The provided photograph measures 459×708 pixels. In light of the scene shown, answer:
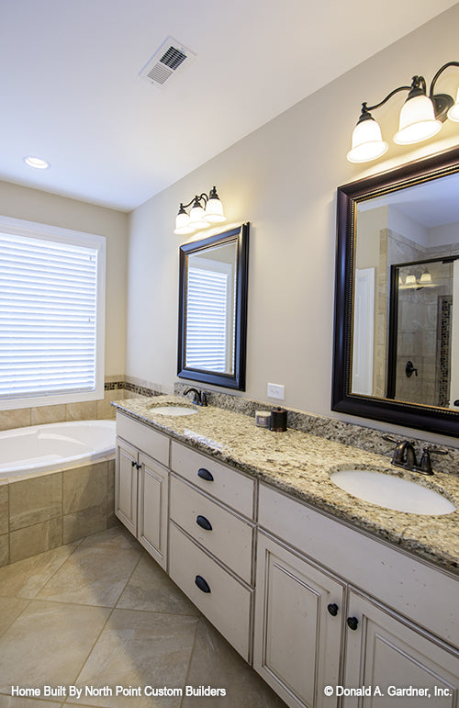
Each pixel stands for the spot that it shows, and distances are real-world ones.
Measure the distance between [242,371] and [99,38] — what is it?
1.71 m

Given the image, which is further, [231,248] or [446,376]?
[231,248]

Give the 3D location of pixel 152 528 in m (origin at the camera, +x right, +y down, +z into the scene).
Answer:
(-0.44, 1.00, 1.88)

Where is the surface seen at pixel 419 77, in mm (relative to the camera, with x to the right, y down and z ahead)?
(671, -974, 1148)

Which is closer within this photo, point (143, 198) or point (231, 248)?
point (231, 248)

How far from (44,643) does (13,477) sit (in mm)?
937

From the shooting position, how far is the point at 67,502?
2215 mm

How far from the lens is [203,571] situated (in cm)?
149

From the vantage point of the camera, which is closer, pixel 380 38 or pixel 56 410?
pixel 380 38

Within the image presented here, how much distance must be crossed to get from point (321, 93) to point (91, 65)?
1111mm

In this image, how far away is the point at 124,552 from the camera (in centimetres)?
214

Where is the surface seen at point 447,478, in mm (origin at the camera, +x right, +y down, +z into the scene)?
(753, 431, 1125)

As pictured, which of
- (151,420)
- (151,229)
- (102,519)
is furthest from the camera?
(151,229)

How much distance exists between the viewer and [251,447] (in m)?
1.40

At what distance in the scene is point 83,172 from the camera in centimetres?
255

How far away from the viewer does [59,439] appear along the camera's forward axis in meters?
2.96

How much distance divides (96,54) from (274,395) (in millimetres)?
1838

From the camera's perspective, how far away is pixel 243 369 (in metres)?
2.02

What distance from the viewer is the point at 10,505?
6.56 ft

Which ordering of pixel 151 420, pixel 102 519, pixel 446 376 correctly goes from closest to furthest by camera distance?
pixel 446 376 < pixel 151 420 < pixel 102 519

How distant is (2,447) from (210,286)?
7.12 ft

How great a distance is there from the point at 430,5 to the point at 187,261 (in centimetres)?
179

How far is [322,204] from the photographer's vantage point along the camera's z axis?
5.29 feet
